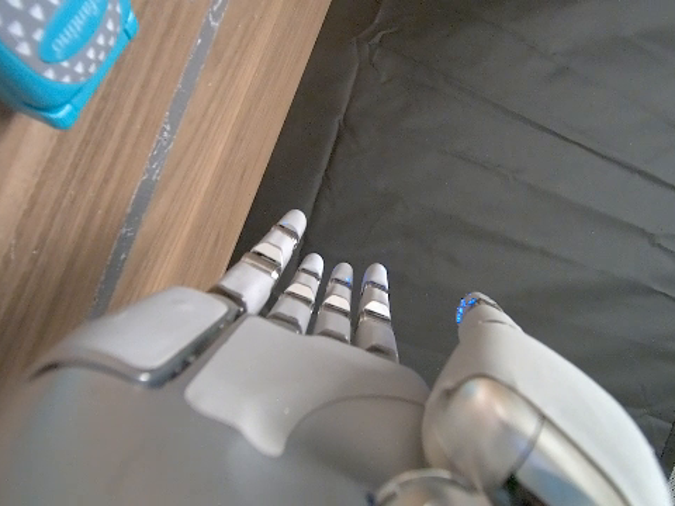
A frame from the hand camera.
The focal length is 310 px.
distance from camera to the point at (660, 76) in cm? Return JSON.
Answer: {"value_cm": 51.3}
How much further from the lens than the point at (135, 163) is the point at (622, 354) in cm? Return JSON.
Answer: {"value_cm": 32.5}
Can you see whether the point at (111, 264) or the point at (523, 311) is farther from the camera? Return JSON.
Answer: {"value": "point at (523, 311)"}
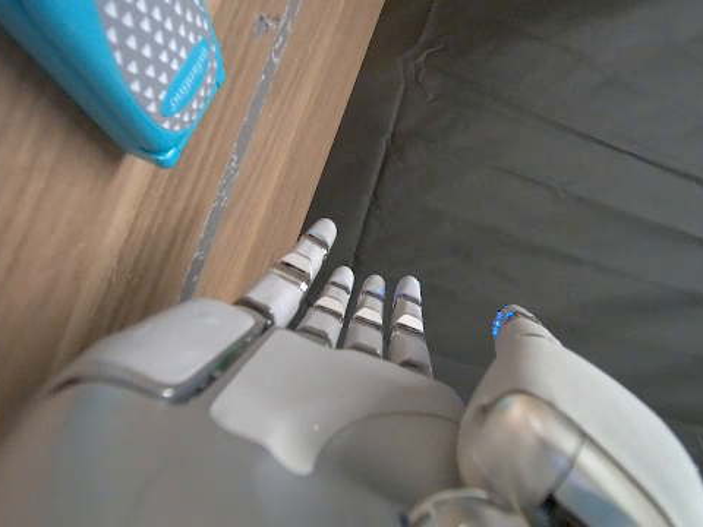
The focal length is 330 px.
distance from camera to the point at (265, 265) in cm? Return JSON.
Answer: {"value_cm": 39.5}
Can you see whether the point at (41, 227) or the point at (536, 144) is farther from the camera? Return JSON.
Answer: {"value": "point at (536, 144)"}
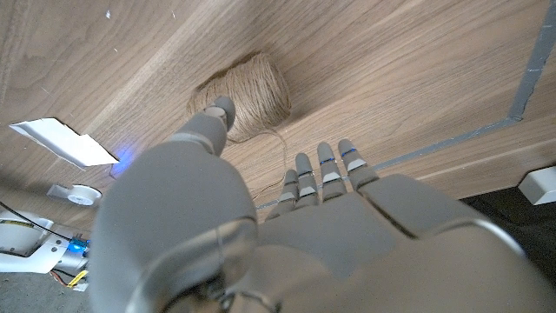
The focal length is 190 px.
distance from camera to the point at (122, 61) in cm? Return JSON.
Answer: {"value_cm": 21.7}
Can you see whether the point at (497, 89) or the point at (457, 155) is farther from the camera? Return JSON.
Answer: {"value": "point at (457, 155)"}
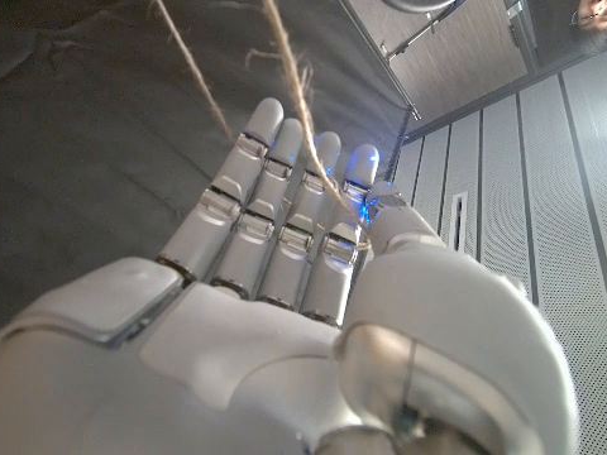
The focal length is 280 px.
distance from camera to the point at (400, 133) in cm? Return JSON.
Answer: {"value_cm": 108.7}
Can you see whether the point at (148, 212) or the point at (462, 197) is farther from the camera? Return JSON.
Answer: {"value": "point at (462, 197)"}
